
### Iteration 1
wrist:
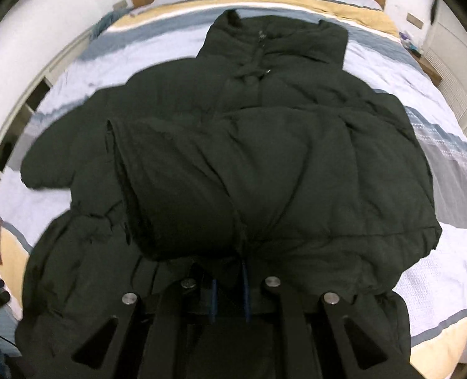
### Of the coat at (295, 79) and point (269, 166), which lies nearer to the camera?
Point (269, 166)

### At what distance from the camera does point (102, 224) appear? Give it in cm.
16.7 cm

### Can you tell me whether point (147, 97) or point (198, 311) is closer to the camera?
Point (198, 311)


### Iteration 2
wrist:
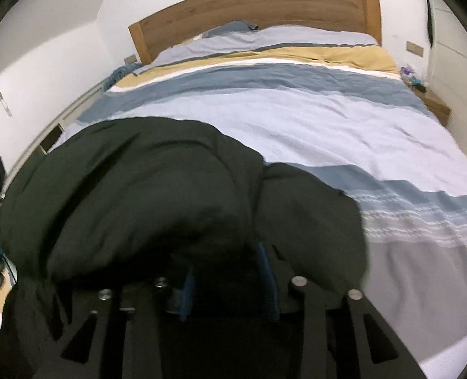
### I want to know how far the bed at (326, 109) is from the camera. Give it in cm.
35.5 cm

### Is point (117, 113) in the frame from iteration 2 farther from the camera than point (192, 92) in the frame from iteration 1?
Yes


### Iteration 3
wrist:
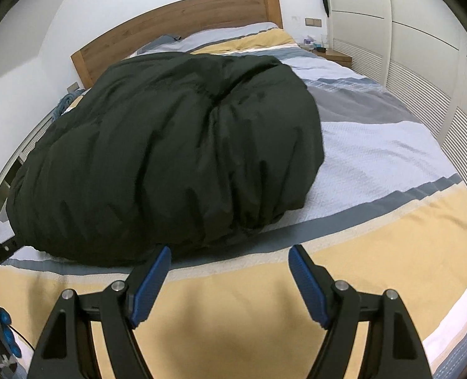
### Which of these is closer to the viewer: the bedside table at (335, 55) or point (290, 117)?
Point (290, 117)

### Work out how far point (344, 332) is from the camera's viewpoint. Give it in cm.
4.4 cm

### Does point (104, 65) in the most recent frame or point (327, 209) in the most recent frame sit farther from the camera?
Point (104, 65) in the most recent frame

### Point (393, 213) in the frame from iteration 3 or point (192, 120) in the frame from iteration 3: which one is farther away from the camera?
Point (393, 213) in the frame from iteration 3

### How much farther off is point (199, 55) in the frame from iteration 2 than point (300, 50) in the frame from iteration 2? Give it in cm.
20.6 cm

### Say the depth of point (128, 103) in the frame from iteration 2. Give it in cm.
66.7 cm

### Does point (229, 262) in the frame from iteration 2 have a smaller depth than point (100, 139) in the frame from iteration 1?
Yes

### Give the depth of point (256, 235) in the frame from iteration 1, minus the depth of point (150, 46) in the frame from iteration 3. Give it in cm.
-92.1 cm

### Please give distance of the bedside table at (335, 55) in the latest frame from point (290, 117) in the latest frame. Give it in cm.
144.9 cm

